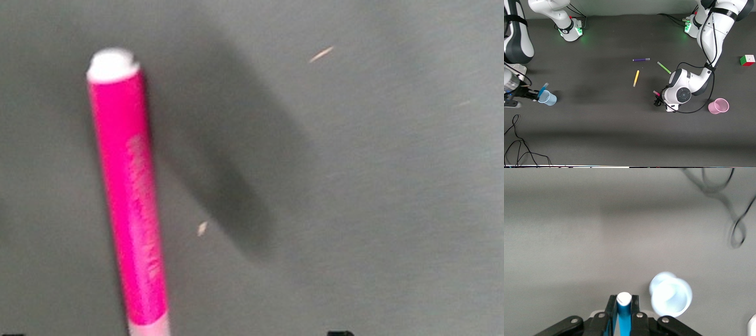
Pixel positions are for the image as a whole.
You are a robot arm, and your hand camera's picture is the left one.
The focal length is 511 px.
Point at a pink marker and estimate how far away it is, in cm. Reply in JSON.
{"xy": [131, 227], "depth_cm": 16.4}
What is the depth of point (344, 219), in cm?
17.0
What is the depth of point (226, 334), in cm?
19.7
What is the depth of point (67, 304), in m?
0.199
